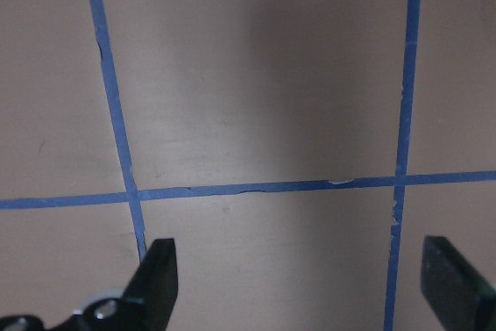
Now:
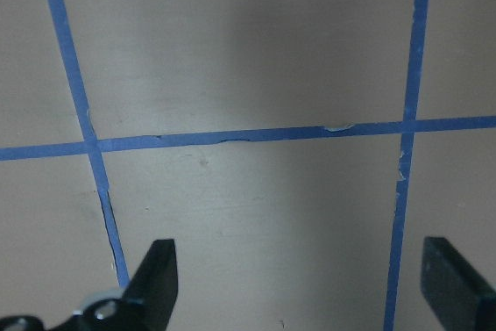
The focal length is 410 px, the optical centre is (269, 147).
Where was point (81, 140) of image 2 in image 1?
[124, 190]
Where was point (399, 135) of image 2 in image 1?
[392, 188]
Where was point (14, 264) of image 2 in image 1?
[59, 294]
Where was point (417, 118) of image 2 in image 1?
[407, 173]
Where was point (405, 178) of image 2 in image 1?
[398, 223]
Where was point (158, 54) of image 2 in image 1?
[191, 122]
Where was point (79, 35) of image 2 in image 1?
[127, 107]
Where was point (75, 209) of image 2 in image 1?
[115, 248]
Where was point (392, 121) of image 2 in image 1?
[386, 176]
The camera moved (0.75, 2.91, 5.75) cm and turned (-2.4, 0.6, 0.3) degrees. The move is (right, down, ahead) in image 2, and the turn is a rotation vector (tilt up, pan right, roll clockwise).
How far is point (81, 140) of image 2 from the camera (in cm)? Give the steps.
Same point in image 1: (124, 190)
Lens distortion: small
With the camera's turn undone = (124, 190) rotated by (2.4, -0.6, -0.3) degrees = (120, 174)
Shift in x = 120 − 81 = 39 px
Pixels from centre = 120 − 269 = -149 px
Depth = (focal length × move right − pixels from centre × move ahead) ÷ shift = (410 × 0.75 − (-149) × 5.75) ÷ 39 = (307.5 − (-856.75)) ÷ 39 = 1164.25 ÷ 39 = 29.9 cm
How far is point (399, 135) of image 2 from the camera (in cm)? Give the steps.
Same point in image 1: (392, 188)
Lens distortion: small
With the camera's turn undone = (392, 188) rotated by (2.4, -0.6, -0.3) degrees = (387, 170)
Shift in y = 170 − 135 = 35 px
Pixels from centre = 170 − 147 = 23 px
Depth = (focal length × move down − pixels from centre × move ahead) ÷ shift = (410 × 2.91 − 23 × 5.75) ÷ 35 = (1193.1 − 132.25) ÷ 35 = 1060.85 ÷ 35 = 30.3 cm
